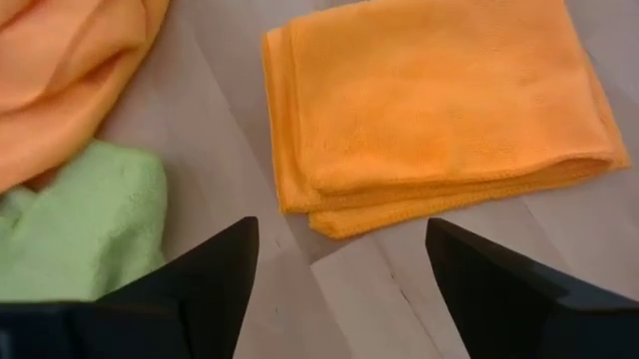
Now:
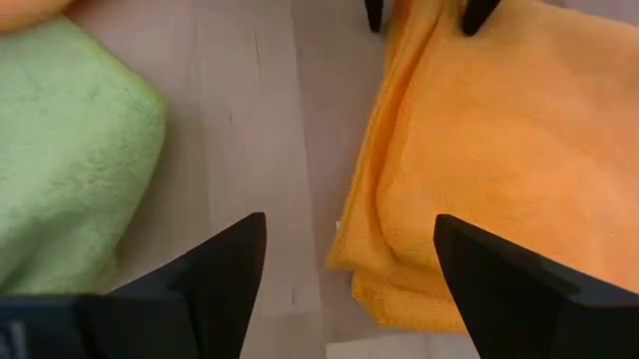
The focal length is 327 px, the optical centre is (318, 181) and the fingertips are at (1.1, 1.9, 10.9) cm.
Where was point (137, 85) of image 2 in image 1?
[142, 155]
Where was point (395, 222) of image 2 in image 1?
[314, 174]
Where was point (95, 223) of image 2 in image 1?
[143, 234]
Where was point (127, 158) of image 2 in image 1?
[148, 192]
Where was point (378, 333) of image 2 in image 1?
[341, 246]
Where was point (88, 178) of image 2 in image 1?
[131, 209]
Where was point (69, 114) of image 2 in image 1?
[113, 185]
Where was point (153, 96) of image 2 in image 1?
[151, 157]
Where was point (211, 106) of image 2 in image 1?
[188, 150]
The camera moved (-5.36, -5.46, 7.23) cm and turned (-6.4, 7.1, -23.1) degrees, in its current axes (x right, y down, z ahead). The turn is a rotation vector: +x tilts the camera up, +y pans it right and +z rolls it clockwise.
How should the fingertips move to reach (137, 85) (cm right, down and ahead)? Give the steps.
In image 1: (142, 155)
Lens distortion: small
With the camera's turn undone = (142, 155) rotated by (6.4, -7.1, 23.1) degrees = (116, 32)
Shift in y = 32 - 85 = -53 px
Pixels from centre = 32 - 181 = -149 px
Depth = (focal length · move down - pixels from centre · move ahead) / shift = (327 · (-5.46) - (-149) · 7.23) / (-53) = (-1785.42 - (-1077.27)) / (-53) = -708.15 / (-53) = 13.4 cm
Right of the camera = (x - centre x) · depth / focal length = (137 - 318) · 13.4 / 327 = -7.4 cm
Down from the camera = (y - centre y) · depth / focal length = (85 - 181) · 13.4 / 327 = -3.9 cm
From the fingertips = (right, down, depth) - fingertips = (-7.4, -3.9, 13.4) - (1.1, 1.9, 10.9) = (-8.5, -5.8, 2.5) cm
Between the fingers? no
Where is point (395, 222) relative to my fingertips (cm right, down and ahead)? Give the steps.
In image 1: (314, 174)
Lens distortion: small
With the camera's turn undone = (314, 174) rotated by (6.4, -7.1, 23.1) degrees = (285, 129)
Shift in x = 285 - 395 = -110 px
Pixels from centre = 285 - 318 = -33 px
Depth = (focal length · move right - pixels from centre · move ahead) / shift = (327 · (-5.36) - (-33) · 7.23) / (-110) = (-1752.72 - (-238.59)) / (-110) = -1514.13 / (-110) = 13.8 cm
Right of the camera = (x - centre x) · depth / focal length = (395 - 318) · 13.8 / 327 = 3.2 cm
Down from the camera = (y - centre y) · depth / focal length = (222 - 181) · 13.8 / 327 = 1.7 cm
From the fingertips = (right, down, depth) - fingertips = (3.2, 1.7, 13.8) - (1.1, 1.9, 10.9) = (2.1, -0.2, 2.9) cm
Between the fingers? no
